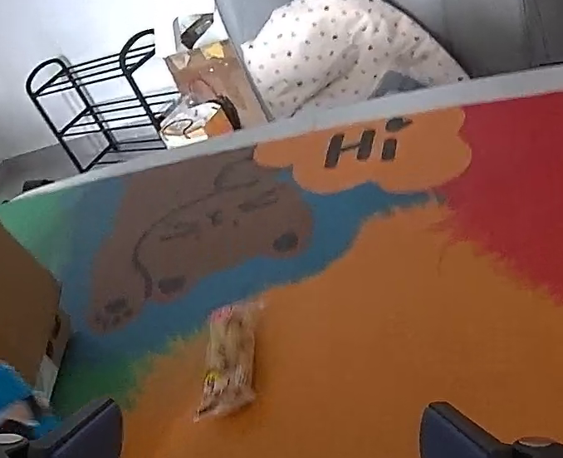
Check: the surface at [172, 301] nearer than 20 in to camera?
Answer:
yes
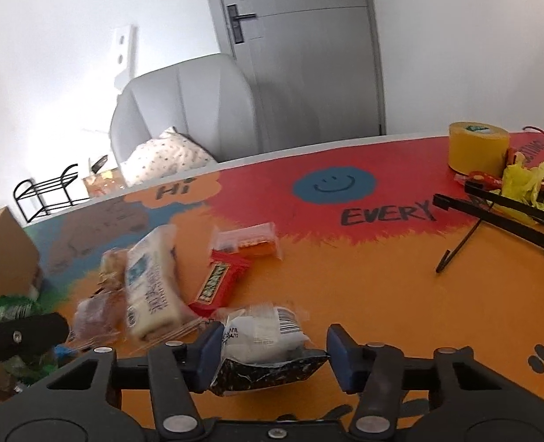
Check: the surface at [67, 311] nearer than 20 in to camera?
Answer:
yes
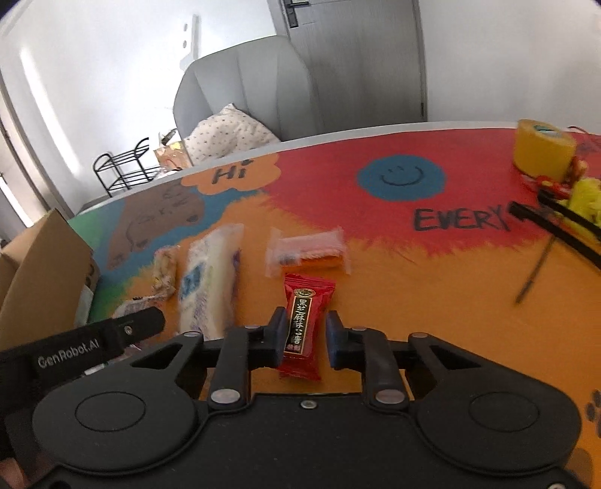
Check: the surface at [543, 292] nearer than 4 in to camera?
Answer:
no
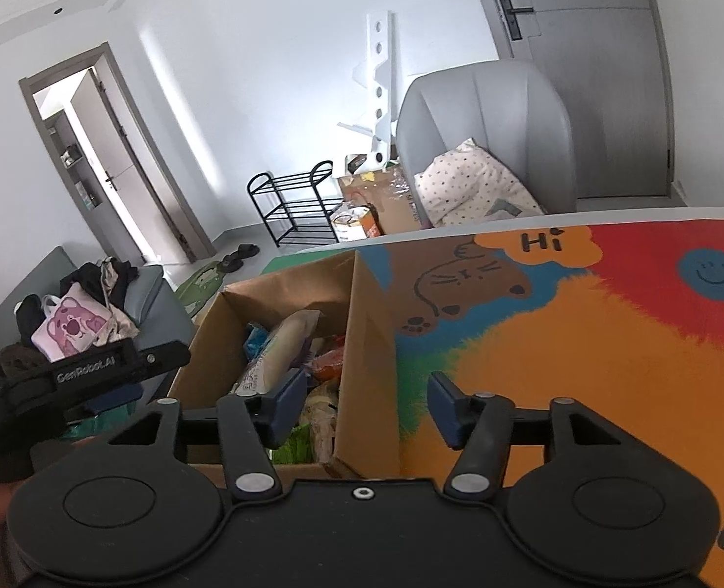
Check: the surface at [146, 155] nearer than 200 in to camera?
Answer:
yes
